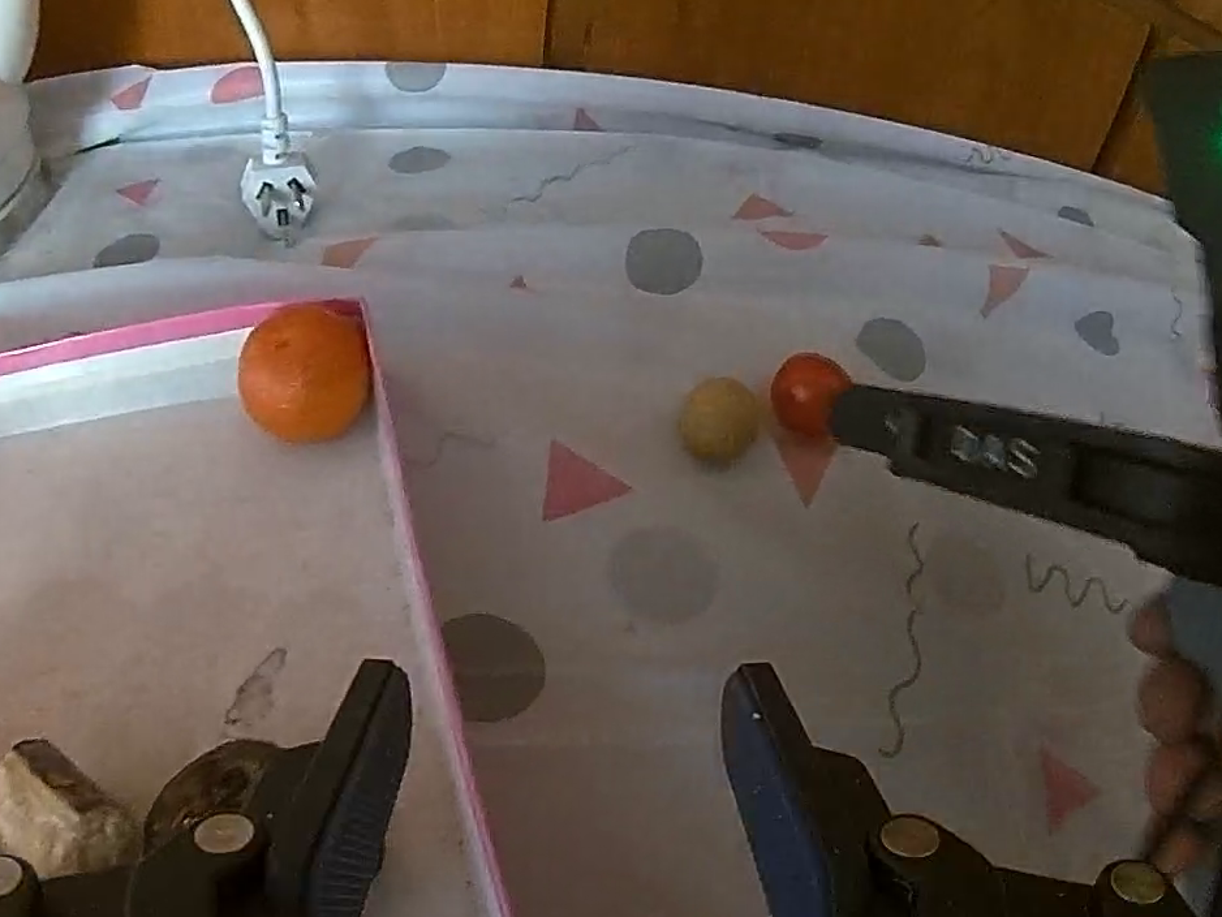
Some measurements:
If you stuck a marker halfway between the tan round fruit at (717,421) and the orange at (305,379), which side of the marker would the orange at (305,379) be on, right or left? left
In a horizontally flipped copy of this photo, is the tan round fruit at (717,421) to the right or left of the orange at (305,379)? left
